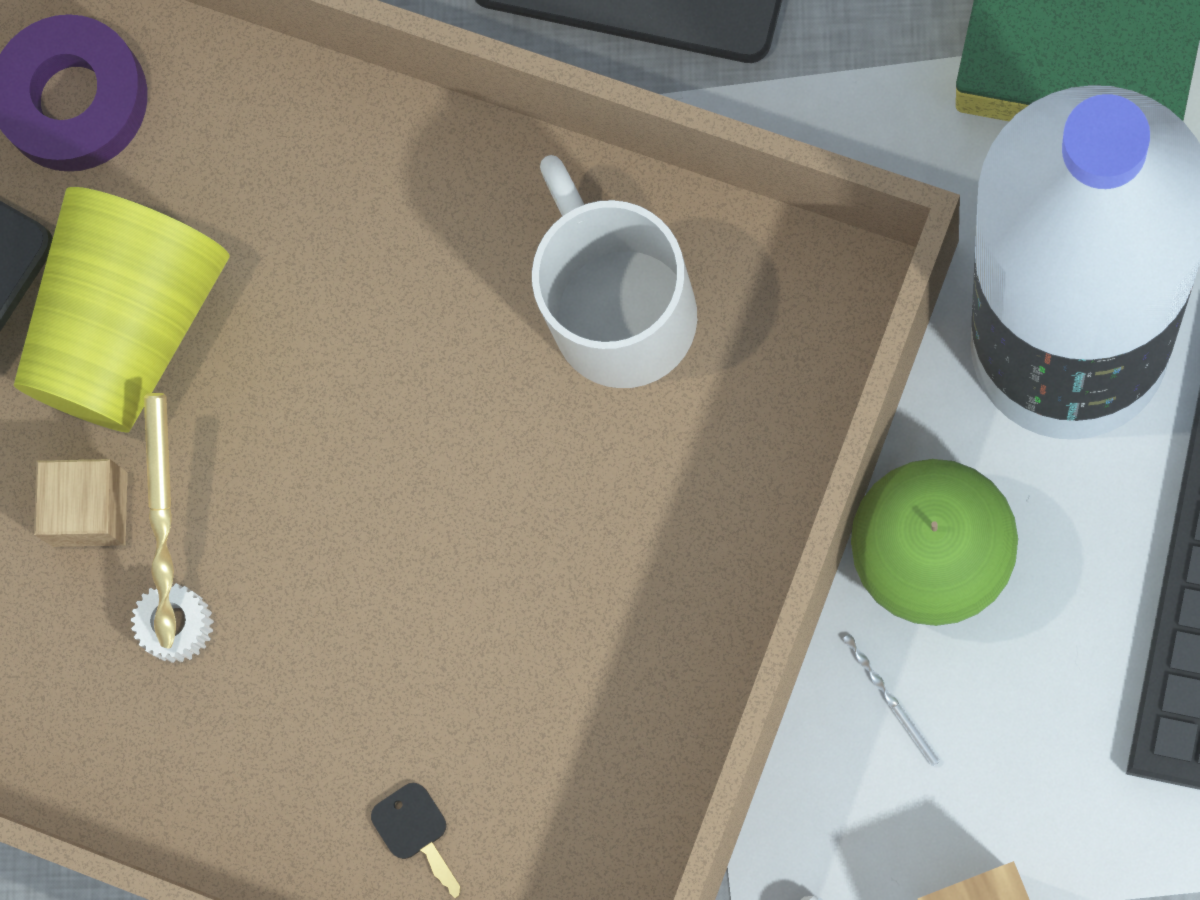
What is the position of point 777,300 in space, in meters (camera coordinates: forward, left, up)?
(1.427, -0.080, 0.067)

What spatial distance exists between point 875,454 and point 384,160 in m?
0.268

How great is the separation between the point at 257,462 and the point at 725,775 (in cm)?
27.3

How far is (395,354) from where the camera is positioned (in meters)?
1.440

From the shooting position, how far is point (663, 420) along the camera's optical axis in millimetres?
1421

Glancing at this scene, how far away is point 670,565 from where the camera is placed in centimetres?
140.8

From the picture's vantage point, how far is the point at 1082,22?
4.607 ft

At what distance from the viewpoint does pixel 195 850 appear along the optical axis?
4.606 ft

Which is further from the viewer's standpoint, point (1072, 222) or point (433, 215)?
point (433, 215)

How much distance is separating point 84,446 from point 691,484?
279 mm

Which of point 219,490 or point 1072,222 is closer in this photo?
point 1072,222

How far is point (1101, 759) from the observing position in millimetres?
1374

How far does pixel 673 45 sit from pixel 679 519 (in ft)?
0.725

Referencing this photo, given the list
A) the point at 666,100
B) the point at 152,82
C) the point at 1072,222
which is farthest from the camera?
the point at 152,82

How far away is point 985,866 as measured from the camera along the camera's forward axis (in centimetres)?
137.0

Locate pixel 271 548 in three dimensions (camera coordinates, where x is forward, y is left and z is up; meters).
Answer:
(1.428, 0.148, -0.044)

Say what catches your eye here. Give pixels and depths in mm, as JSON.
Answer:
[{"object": "bottle", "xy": [1083, 258], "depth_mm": 1156}]

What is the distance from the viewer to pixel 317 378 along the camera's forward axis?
4.731 ft
